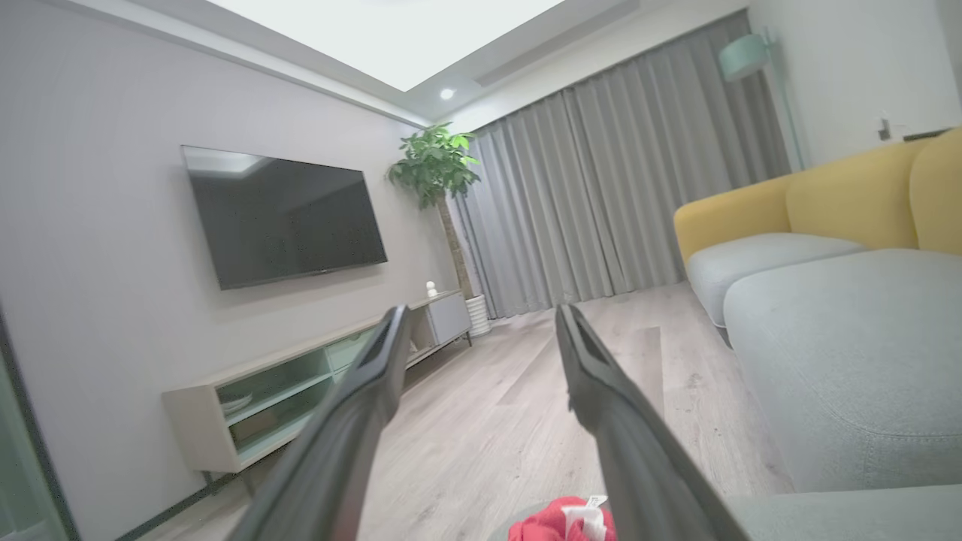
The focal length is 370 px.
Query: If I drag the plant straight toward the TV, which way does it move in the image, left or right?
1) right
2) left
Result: 2) left
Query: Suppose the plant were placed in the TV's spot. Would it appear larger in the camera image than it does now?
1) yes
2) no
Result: 1) yes
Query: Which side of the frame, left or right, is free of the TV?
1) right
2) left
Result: 1) right
